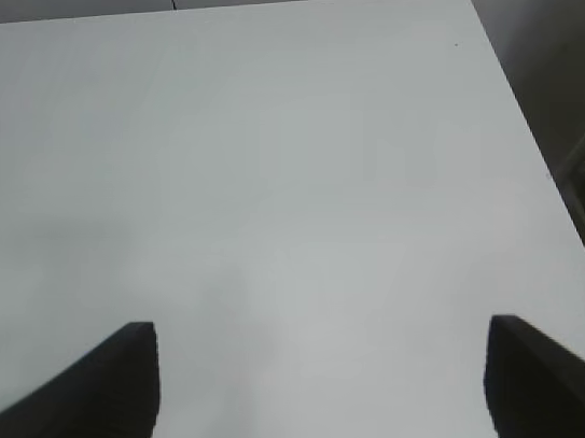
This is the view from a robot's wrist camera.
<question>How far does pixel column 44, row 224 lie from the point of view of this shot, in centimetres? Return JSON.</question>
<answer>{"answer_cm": 43.1}</answer>
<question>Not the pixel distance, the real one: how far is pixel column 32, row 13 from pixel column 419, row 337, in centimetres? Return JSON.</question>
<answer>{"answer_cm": 60.4}</answer>
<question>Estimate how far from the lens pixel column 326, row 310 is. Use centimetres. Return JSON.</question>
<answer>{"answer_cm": 38.0}</answer>
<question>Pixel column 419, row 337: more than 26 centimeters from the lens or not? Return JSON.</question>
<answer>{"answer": true}</answer>
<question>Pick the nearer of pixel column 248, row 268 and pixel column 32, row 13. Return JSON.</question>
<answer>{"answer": "pixel column 248, row 268"}</answer>
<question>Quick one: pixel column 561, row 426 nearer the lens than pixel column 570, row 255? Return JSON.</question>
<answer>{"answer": true}</answer>
